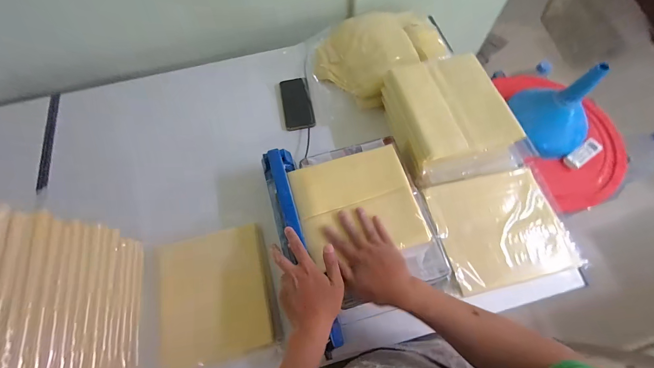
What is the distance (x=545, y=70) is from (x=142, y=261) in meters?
1.841

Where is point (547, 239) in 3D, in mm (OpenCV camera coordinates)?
(407, 103, 511)

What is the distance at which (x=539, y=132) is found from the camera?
38.80 inches

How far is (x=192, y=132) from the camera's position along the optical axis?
680 mm

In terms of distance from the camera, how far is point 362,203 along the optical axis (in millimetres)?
518

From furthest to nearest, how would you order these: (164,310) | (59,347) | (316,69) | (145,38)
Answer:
1. (316,69)
2. (145,38)
3. (164,310)
4. (59,347)

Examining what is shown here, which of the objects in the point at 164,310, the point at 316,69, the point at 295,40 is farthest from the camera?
the point at 295,40

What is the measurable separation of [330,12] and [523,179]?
0.694m

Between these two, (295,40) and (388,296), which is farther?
(295,40)

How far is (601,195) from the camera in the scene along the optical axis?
1.010 m

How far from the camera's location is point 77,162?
54.5cm

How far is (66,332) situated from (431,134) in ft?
2.206

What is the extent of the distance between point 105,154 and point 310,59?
1.754ft

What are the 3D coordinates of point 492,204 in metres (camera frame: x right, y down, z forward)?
(0.313, 0.038, 0.524)

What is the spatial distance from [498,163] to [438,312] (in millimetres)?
317

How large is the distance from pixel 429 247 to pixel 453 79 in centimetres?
36.9

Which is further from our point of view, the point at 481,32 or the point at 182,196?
the point at 481,32

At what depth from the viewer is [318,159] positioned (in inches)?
22.54

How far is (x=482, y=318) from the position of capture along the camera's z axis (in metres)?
0.376

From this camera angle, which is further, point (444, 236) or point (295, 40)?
point (295, 40)

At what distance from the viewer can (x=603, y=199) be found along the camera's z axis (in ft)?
3.330

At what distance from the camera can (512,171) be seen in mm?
543

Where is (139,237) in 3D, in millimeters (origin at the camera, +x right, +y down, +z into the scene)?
(-411, 116, 606)
